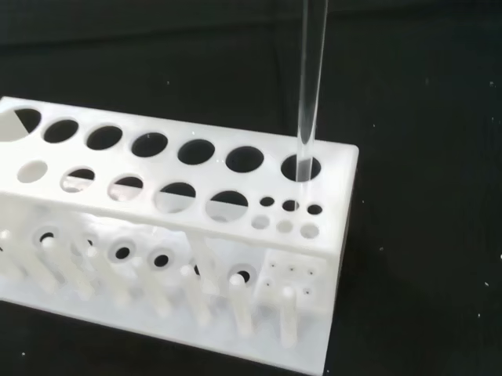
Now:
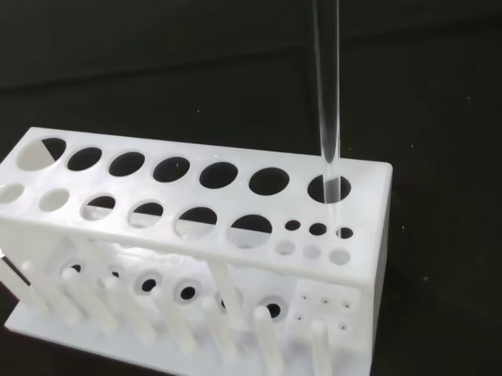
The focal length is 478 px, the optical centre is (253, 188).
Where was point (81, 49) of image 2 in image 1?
[44, 9]
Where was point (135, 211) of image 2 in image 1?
[114, 184]
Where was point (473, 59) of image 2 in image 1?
[432, 42]
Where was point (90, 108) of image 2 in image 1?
[55, 73]
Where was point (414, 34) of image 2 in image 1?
[379, 12]
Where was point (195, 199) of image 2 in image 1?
[174, 174]
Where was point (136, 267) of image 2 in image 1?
[110, 236]
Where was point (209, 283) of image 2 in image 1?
[182, 252]
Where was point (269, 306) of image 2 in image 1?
[241, 274]
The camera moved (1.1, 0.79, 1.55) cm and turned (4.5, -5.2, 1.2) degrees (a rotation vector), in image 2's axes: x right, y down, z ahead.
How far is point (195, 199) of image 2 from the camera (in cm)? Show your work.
In image 1: (174, 174)
Lens distortion: small
Without the rotation = (174, 174) rotated by (-4.5, 5.2, -1.2) degrees = (218, 213)
Disparity in x = 218 - 195 = 23 px
Pixels from centre = 218 - 253 = -35 px
Depth = (focal length * move right - pixels from centre * move ahead) / disparity = (478 * 1.1 - (-35) * 1.55) / 23 = (525.8 - (-54.25)) / 23 = 580.05 / 23 = 25.2 cm
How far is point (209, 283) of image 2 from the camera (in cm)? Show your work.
In image 1: (182, 252)
Lens distortion: small
Without the rotation = (182, 252) rotated by (-4.5, 5.2, -1.2) degrees = (227, 291)
Disparity in x = 227 - 209 = 18 px
Pixels from centre = 227 - 253 = -26 px
Depth = (focal length * move right - pixels from centre * move ahead) / disparity = (478 * 1.1 - (-26) * 1.55) / 18 = (525.8 - (-40.3)) / 18 = 566.1 / 18 = 31.5 cm
